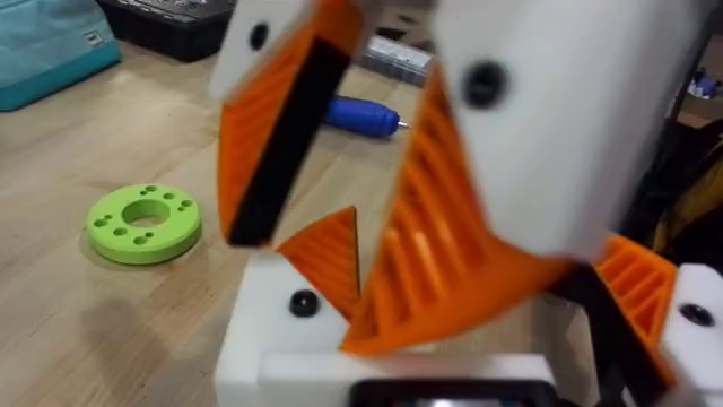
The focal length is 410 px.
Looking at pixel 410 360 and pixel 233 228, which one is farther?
pixel 233 228

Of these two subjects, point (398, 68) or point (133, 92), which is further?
point (398, 68)

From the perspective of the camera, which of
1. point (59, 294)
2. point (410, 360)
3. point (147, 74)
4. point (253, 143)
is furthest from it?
point (147, 74)

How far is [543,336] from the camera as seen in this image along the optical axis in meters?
0.38

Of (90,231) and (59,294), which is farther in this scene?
(90,231)

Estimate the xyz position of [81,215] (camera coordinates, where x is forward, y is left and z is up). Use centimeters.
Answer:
(36.6, 24.6, -0.7)

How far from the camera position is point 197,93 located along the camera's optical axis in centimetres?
59.0

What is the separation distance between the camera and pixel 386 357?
0.328 feet

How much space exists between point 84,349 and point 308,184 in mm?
267

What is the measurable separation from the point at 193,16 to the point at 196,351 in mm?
568

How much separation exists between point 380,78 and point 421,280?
738 millimetres

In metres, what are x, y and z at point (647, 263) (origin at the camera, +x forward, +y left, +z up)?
(0.119, -0.084, -0.016)

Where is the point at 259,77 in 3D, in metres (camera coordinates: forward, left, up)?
(0.179, 0.043, 0.057)

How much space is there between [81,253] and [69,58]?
331mm

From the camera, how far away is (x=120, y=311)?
0.30m

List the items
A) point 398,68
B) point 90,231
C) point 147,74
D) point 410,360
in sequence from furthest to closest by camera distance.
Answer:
point 398,68, point 147,74, point 90,231, point 410,360

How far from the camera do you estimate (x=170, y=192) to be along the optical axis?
383 mm

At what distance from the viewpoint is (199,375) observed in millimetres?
277

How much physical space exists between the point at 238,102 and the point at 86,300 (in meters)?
0.22

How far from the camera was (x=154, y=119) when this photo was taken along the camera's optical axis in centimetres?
51.3

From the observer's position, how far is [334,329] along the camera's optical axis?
0.339 ft

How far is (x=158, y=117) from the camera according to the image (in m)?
0.52

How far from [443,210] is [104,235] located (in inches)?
12.36
